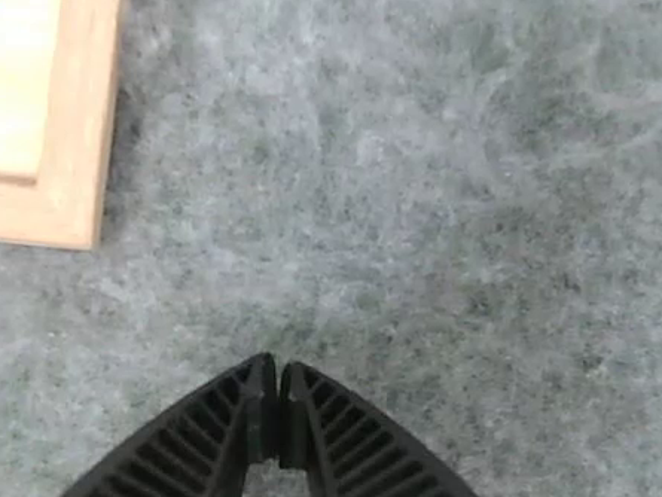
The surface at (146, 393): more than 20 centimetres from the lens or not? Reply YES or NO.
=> NO
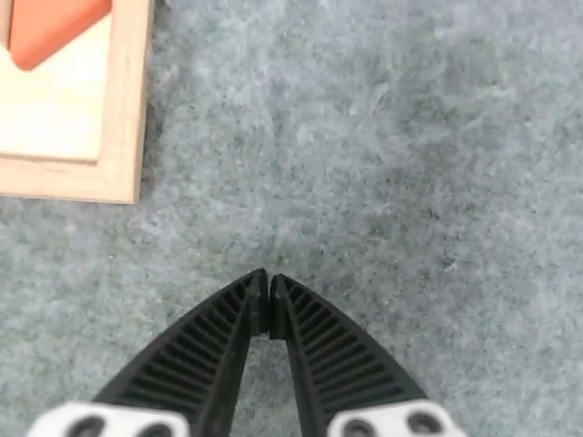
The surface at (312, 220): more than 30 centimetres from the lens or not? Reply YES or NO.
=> NO
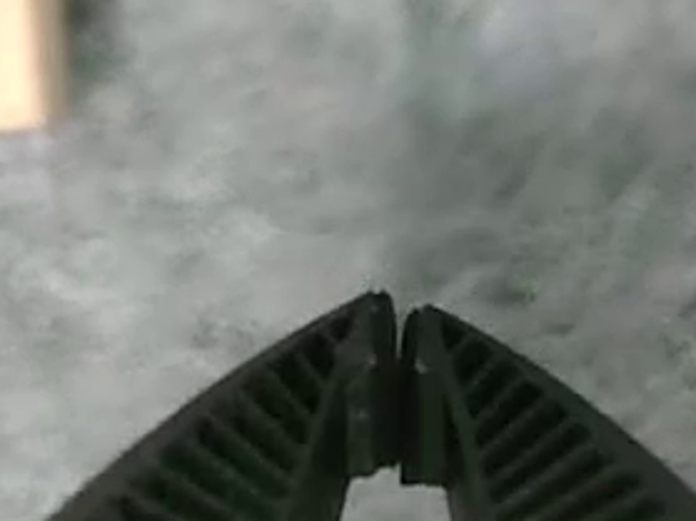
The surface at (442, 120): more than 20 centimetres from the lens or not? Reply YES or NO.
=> NO
